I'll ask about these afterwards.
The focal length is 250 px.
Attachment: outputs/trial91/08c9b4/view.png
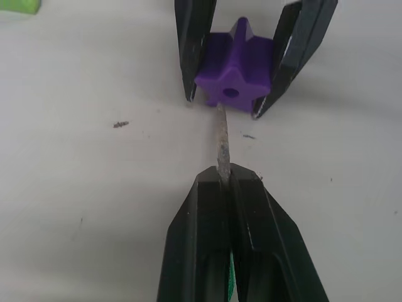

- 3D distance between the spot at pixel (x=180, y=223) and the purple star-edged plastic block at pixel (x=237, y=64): 6.2 cm
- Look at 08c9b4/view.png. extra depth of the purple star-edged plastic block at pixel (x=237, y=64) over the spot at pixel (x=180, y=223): 2.7 cm
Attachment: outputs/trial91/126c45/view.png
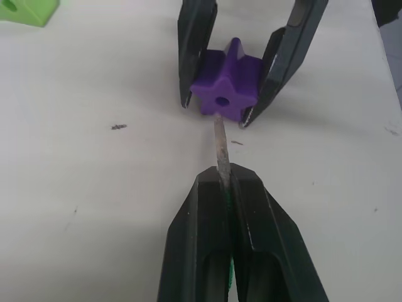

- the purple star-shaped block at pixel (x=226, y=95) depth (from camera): 11.5 cm
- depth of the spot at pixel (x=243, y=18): 17.5 cm
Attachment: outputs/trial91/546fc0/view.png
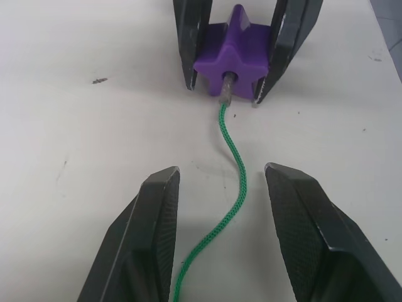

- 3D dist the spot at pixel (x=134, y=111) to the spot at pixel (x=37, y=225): 6.0 cm
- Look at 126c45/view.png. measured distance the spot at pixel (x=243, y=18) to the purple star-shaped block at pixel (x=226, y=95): 9.2 cm
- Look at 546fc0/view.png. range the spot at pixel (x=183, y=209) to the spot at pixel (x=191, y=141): 3.0 cm
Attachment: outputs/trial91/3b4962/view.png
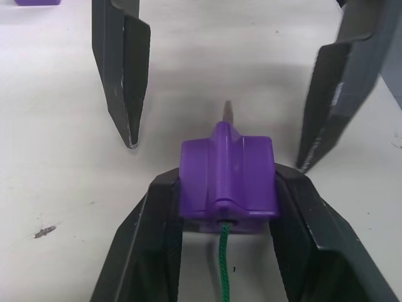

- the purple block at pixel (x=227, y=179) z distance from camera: 7.2 cm
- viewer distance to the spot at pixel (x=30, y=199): 9.6 cm
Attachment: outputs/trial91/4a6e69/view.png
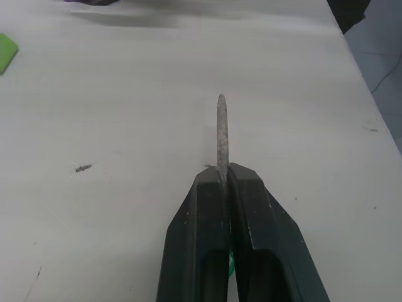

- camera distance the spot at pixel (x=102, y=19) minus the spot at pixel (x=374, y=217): 8.2 cm
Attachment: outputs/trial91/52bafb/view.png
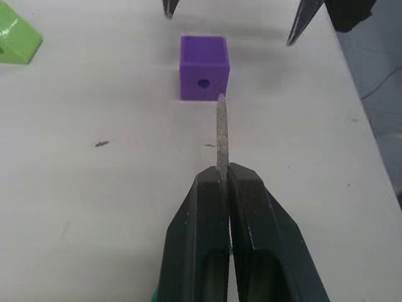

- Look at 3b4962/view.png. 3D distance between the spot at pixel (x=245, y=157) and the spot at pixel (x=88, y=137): 7.3 cm
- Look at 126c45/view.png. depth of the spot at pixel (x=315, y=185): 11.9 cm
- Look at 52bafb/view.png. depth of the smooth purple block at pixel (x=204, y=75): 14.4 cm
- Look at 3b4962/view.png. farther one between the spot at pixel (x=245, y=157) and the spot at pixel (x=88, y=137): The spot at pixel (x=88, y=137)
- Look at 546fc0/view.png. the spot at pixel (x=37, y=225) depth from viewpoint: 9.1 cm
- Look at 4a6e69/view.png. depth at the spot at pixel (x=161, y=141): 12.7 cm
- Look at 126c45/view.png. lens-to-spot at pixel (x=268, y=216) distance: 6.5 cm
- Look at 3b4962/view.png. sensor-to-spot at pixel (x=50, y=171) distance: 10.3 cm
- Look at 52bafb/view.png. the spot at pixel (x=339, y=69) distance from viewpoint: 18.5 cm
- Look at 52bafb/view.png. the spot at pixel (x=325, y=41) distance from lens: 20.4 cm
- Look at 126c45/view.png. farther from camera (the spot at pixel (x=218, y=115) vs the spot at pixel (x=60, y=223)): The spot at pixel (x=218, y=115)
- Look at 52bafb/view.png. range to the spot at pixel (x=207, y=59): 14.1 cm
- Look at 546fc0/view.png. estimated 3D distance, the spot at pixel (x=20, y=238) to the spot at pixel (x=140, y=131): 6.0 cm
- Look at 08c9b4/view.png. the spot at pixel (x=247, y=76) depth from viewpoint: 10.0 cm
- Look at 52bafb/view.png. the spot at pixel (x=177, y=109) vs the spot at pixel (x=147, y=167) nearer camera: The spot at pixel (x=147, y=167)
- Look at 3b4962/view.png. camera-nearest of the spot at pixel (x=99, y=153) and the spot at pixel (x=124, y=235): The spot at pixel (x=124, y=235)
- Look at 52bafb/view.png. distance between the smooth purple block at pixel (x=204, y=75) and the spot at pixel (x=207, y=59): 0.9 cm
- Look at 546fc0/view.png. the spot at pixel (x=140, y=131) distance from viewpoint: 11.1 cm
